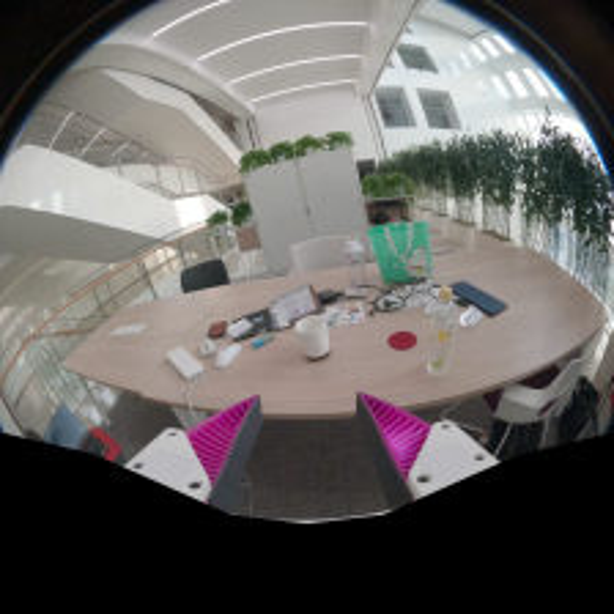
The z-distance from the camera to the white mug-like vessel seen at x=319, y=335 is 64.4 centimetres.
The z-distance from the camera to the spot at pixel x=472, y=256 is 111.9 centimetres.
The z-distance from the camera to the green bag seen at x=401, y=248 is 94.0 centimetres.
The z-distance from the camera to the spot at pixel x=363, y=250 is 97.6 centimetres.
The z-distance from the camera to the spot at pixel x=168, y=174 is 432.7 centimetres.
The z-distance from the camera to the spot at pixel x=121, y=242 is 321.3 centimetres.
